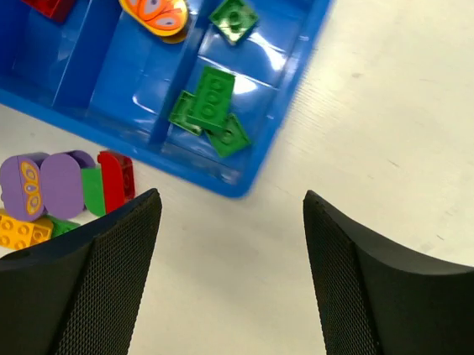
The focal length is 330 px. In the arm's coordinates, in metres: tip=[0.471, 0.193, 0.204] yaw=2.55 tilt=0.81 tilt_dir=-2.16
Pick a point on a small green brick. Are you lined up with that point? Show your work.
Small green brick: pixel (232, 139)
Spot straight below the gripper: (238, 165)
Offset right in the picture ≈ -0.007 m
Offset up in the picture ≈ 0.024 m
Picture right, in the arm's axes = (cos(yaw), sin(yaw)) = (cos(2.55), sin(2.55)) = (-0.830, 0.558)
Picture up, in the arm's axes = (-sin(yaw), cos(yaw)) = (-0.558, -0.830)
Move = offset right × picture right + offset up × picture up = -0.007 × (-0.830, 0.558) + 0.024 × (-0.558, -0.830) = (-0.008, -0.024) m
Goal = tip + move = (0.471, 0.193) + (-0.008, -0.024) = (0.463, 0.169) m
Distance to move = √((-0.008)² + (-0.024)²) = 0.025 m
Lined up (within 0.02 m)? 0.025 ≥ 0.02, so no
